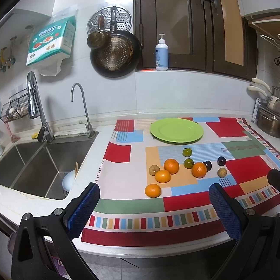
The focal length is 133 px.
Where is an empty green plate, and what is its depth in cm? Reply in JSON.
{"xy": [177, 130], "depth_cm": 55.0}
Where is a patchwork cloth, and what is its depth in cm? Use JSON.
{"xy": [121, 179], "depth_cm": 33.3}
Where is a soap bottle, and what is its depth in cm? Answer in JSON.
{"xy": [162, 54], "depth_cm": 48.6}
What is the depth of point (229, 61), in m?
0.558
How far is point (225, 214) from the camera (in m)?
0.073
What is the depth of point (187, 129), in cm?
55.2
